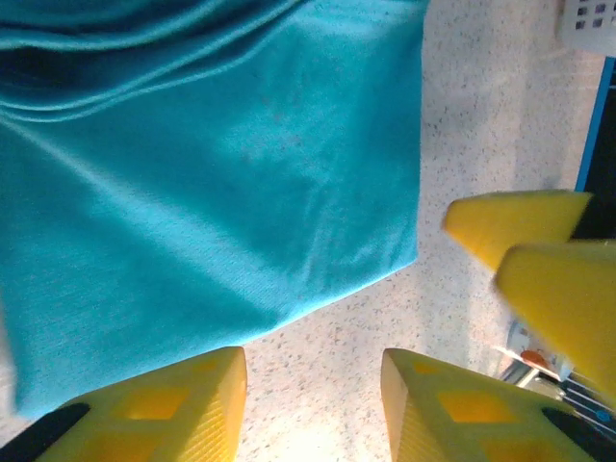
distance camera to the surface at (285, 342)	22 cm
depth reading for the surface at (563, 17)	33 cm
the surface at (92, 199) depth value	13 cm
estimated 3D distance, the surface at (306, 208) to the surface at (109, 137)	10 cm
range the surface at (563, 17) to the surface at (14, 73)	41 cm
the surface at (14, 73) range from camera	11 cm
the surface at (109, 137) z distance from camera	13 cm
